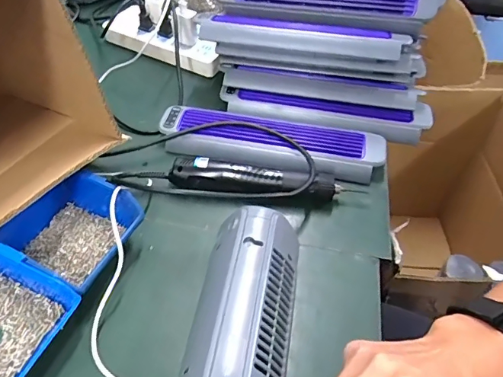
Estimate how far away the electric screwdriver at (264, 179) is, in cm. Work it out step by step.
Edges: (169, 171), (338, 186)
Physical size parallel to the image plane ≈ 20.7 cm
Size in pixels = √((338 − 169)² + (186 − 171)²) = 170 px
Focal length ≈ 440 px
Distance from the camera = focal length × physical size / size in pixels = 440 × 20.7 / 170 = 53.6 cm
